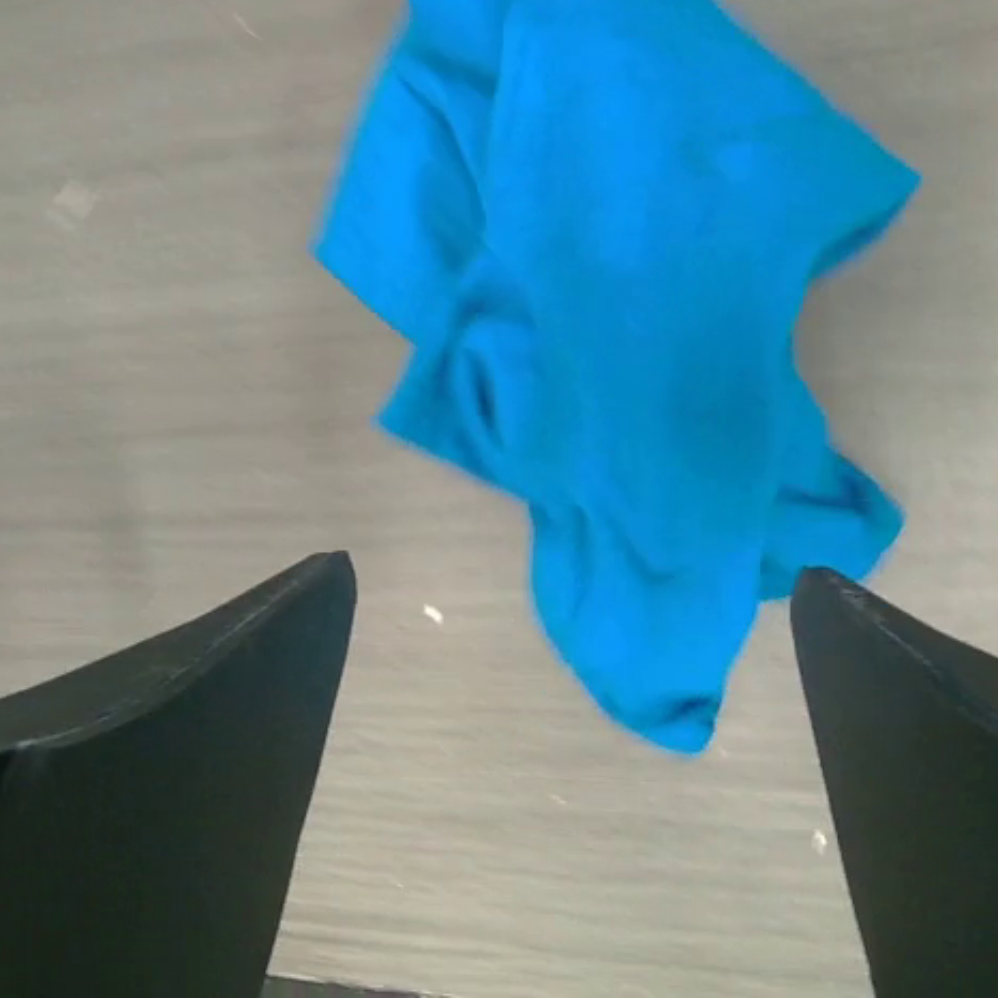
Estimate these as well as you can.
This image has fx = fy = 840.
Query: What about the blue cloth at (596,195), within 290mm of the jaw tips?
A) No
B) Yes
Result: B
